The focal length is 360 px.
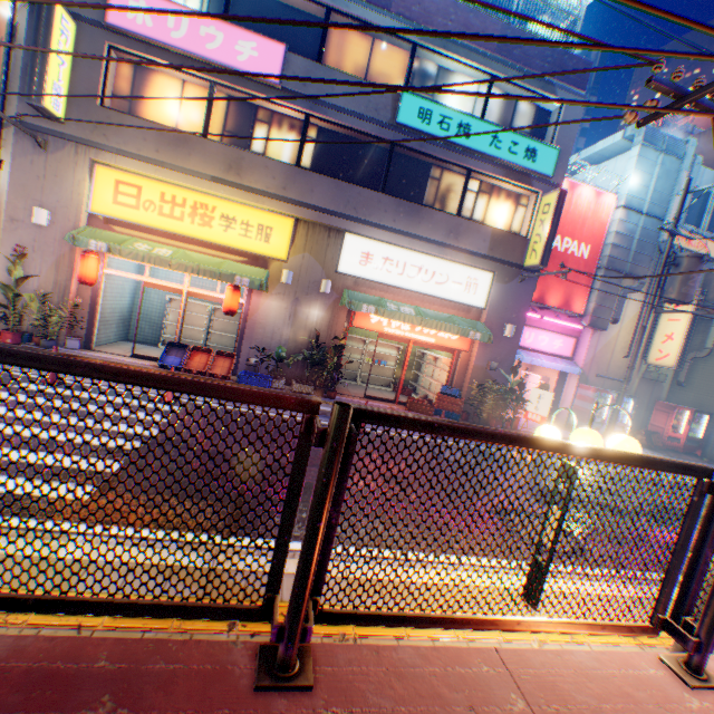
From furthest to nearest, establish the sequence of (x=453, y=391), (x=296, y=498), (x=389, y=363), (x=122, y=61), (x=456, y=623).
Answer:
(x=389, y=363) → (x=453, y=391) → (x=122, y=61) → (x=456, y=623) → (x=296, y=498)

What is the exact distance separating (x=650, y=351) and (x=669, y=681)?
17.9 metres

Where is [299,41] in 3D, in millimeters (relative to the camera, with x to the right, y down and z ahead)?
(-1763, -9670, 10953)

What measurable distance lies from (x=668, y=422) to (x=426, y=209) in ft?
48.3

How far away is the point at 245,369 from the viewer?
1127 cm

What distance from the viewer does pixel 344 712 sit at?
155 centimetres

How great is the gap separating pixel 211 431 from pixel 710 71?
8393 centimetres

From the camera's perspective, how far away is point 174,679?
1.53 meters

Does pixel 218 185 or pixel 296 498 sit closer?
pixel 296 498

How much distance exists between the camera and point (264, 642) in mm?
1791

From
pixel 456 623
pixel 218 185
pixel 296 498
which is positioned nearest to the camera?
pixel 296 498

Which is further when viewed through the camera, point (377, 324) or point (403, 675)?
point (377, 324)

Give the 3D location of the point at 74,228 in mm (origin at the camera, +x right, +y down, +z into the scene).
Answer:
(-7922, -3609, 10000)

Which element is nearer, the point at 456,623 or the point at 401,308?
the point at 456,623

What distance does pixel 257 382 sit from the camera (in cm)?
1044

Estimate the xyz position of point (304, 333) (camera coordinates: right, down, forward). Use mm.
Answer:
(-1764, -798, 11883)

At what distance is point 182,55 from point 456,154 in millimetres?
8472

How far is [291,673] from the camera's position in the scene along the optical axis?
1.63m

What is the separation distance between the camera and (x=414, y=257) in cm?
1203

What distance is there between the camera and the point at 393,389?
15.6 meters

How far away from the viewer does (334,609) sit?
1882 mm

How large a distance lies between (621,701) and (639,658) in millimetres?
479

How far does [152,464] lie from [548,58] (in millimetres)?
16159
